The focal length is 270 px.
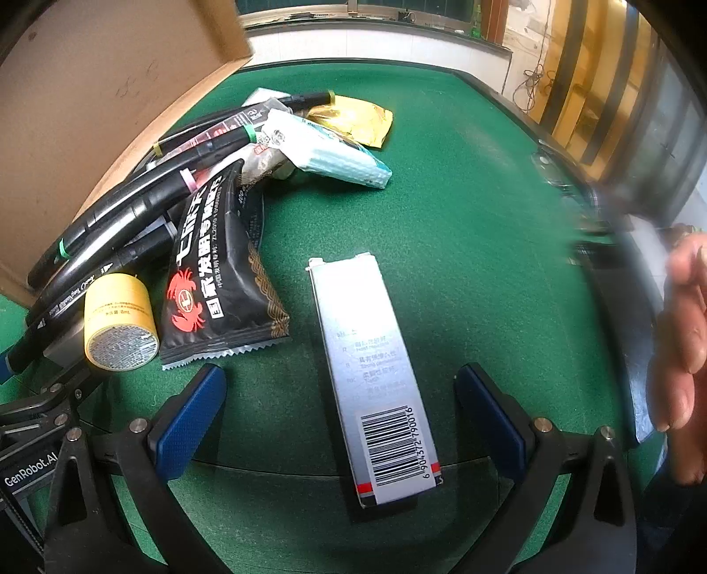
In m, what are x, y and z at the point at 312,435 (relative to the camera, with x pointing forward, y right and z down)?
(0.102, -0.011, 0.059)

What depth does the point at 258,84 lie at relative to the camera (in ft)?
1.152

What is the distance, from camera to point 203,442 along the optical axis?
0.097m

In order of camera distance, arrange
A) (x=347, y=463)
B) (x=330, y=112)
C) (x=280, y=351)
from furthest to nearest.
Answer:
1. (x=330, y=112)
2. (x=280, y=351)
3. (x=347, y=463)

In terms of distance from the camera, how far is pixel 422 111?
0.275m

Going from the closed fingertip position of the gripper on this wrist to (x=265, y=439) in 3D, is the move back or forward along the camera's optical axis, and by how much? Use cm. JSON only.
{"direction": "back", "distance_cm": 2.9}

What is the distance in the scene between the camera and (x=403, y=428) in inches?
2.88

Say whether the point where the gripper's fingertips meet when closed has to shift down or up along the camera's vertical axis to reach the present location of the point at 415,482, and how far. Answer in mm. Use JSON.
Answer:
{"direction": "down", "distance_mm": 19}

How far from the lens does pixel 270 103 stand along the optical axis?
0.154 metres

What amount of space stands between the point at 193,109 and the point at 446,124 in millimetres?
368

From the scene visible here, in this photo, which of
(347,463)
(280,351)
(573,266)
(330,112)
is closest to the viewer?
(347,463)

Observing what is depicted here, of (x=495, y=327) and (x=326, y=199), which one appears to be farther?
(x=326, y=199)

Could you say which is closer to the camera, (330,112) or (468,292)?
(468,292)

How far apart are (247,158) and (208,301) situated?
82mm

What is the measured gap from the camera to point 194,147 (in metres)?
0.128

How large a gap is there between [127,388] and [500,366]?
192 mm

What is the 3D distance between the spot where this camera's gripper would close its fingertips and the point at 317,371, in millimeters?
17

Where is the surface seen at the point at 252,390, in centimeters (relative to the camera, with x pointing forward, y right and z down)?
(11.2, -3.8, 4.3)

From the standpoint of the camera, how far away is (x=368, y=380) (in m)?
0.082

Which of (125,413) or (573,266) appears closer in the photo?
(125,413)

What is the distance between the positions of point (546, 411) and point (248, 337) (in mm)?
148

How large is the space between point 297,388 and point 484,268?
0.122 m

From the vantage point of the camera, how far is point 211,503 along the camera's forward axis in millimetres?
82

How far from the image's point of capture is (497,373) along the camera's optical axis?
4.44 inches

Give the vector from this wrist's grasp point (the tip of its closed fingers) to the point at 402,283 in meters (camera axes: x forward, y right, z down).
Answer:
(0.011, 0.032, -0.042)

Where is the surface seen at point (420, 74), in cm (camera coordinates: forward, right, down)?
(40.1, 16.0, -43.7)
